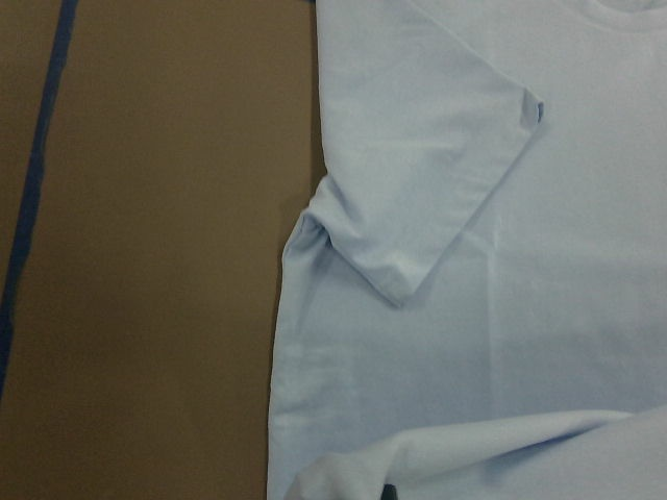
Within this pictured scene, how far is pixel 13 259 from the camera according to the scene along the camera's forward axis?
0.907 feet

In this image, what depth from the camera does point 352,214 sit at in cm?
30.5

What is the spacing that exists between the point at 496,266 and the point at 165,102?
0.238 m

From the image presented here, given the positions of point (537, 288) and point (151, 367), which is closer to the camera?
point (151, 367)

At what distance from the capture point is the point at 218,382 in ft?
0.921

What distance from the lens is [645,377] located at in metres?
0.319

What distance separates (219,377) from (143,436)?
51 millimetres

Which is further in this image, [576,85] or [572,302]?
[576,85]

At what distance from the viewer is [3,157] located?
0.285 metres

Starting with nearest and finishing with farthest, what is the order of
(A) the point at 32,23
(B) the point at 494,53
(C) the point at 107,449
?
(C) the point at 107,449 < (A) the point at 32,23 < (B) the point at 494,53

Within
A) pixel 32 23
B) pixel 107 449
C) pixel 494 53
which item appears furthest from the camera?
pixel 494 53

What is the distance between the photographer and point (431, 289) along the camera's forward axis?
30.9cm

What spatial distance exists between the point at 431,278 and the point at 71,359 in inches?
8.58

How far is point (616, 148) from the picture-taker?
13.81 inches

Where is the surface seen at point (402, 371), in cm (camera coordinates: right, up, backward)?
(4.2, -7.2, -29.6)

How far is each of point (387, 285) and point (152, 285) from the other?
0.141 meters

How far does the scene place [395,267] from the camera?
1.001 feet

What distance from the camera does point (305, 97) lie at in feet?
1.058

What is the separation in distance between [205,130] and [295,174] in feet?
0.207

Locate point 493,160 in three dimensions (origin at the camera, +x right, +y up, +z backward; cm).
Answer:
(10.9, 6.3, -33.3)

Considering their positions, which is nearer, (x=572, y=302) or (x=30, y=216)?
(x=30, y=216)

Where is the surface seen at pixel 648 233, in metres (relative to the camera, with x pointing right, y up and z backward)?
(0.222, 0.013, -0.341)

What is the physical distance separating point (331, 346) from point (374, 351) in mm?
26
